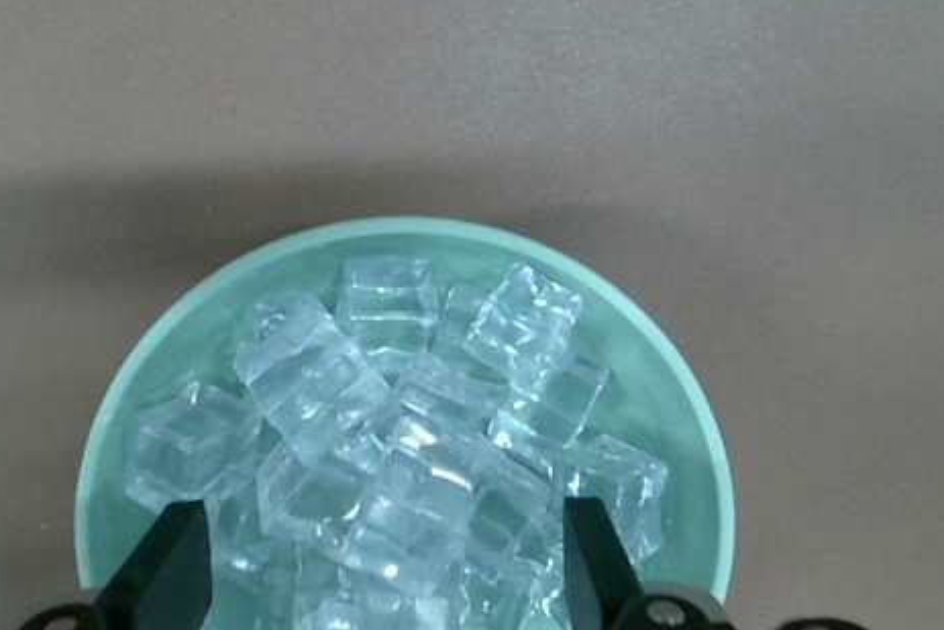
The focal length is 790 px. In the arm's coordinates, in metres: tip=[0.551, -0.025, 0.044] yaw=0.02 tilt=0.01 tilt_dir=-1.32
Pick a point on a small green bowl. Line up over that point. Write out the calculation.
Small green bowl: at (188, 343)
Where the gripper would land: (386, 513)
Error right in the image: about -0.039 m
Error up in the image: about 0.040 m
Image right, in the arm's axes = (cos(yaw), sin(yaw)) = (cos(0.02), sin(0.02)) = (1.000, 0.020)
Image up, in the arm's axes = (-sin(yaw), cos(yaw)) = (-0.020, 1.000)
Move = error right * image right + error up * image up = -0.039 * (1.000, 0.020) + 0.040 * (-0.020, 1.000) = (-0.040, 0.039) m
New position = tip + move = (0.551, -0.025) + (-0.040, 0.039) = (0.511, 0.014) m
Length of the move = sqrt((-0.040)^2 + 0.039^2) = 0.056 m
Lined up to begin with (within 0.02 m)? 0.056 >= 0.02, so no
